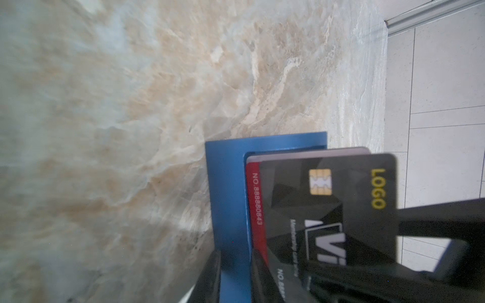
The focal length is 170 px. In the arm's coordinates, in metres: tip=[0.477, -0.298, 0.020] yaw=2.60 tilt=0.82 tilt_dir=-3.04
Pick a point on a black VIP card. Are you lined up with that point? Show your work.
Black VIP card: at (341, 209)
Where the gripper would land if lowered straight down: (233, 258)
Gap right in the image ≈ 0.024 m
Gap up in the image ≈ 0.031 m
Image right, in the arm's axes = (cos(yaw), sin(yaw)) = (cos(2.60), sin(2.60)) = (-0.857, 0.516)
Image up, in the arm's axes = (-sin(yaw), cos(yaw)) = (-0.516, -0.857)
Move = gap right · image right + gap up · image up = 0.024 · (-0.857, 0.516) + 0.031 · (-0.516, -0.857) = (-0.037, -0.014) m
Goal = tip + move = (0.477, -0.298) + (-0.037, -0.014) = (0.440, -0.312) m
Distance to move = √((-0.037)² + (-0.014)²) = 0.040 m
Lined up (within 0.02 m)? 0.040 ≥ 0.02, so no
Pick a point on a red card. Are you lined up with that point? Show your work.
Red card: at (256, 204)
Where the gripper would land if lowered straight down: (233, 258)
Gap right in the image ≈ 0.004 m
Gap up in the image ≈ 0.029 m
Image right, in the arm's axes = (cos(yaw), sin(yaw)) = (cos(2.60), sin(2.60)) = (-0.857, 0.516)
Image up, in the arm's axes = (-sin(yaw), cos(yaw)) = (-0.516, -0.857)
Move = gap right · image right + gap up · image up = 0.004 · (-0.857, 0.516) + 0.029 · (-0.516, -0.857) = (-0.018, -0.023) m
Goal = tip + move = (0.477, -0.298) + (-0.018, -0.023) = (0.459, -0.321) m
Distance to move = √((-0.018)² + (-0.023)²) = 0.029 m
Lined up (within 0.02 m)? 0.029 ≥ 0.02, so no
